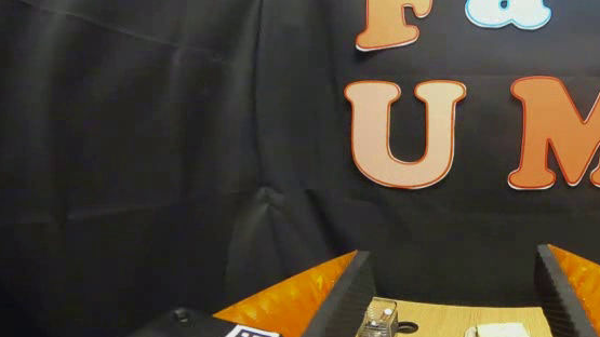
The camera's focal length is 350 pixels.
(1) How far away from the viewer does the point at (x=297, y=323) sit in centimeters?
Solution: 10.8 cm
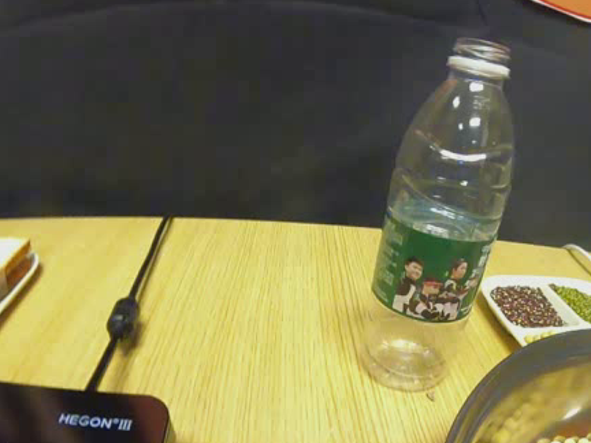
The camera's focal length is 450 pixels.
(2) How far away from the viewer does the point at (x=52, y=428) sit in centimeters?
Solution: 14.3 cm
